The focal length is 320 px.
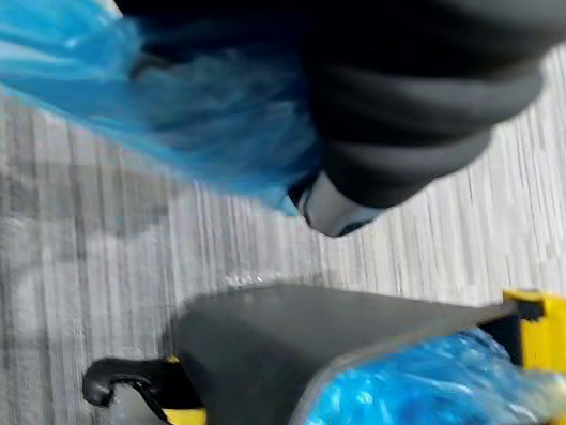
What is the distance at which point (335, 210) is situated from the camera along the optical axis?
0.270 feet

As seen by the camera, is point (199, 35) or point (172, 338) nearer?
point (199, 35)

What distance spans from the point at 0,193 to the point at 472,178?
1.117 metres

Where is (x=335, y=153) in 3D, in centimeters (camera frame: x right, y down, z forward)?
(1.1, -1.2, 6.7)

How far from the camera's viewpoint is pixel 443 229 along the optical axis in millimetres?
898

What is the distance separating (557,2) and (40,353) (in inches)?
23.39

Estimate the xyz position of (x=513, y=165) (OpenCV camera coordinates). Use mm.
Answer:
(784, -162, 1136)

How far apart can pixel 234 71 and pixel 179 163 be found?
3.7 cm

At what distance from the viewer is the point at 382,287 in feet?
2.478

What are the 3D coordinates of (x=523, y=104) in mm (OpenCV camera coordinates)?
(39, -17, 53)

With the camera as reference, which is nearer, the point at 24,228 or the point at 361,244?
the point at 24,228

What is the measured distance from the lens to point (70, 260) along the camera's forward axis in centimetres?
46.7

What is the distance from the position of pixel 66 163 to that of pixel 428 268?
82.1 cm

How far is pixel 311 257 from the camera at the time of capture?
679mm

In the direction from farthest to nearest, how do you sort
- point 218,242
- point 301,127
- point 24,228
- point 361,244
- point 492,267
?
point 492,267
point 361,244
point 218,242
point 24,228
point 301,127

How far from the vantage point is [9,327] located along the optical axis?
1.403ft

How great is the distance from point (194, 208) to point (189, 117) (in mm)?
494

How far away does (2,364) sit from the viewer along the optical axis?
422 millimetres

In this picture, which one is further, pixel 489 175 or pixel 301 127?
pixel 489 175

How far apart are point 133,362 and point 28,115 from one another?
0.400 meters

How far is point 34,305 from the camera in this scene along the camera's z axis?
44.3 centimetres

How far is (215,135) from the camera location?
0.297 ft

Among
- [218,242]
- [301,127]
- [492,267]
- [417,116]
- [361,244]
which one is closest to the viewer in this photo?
[417,116]
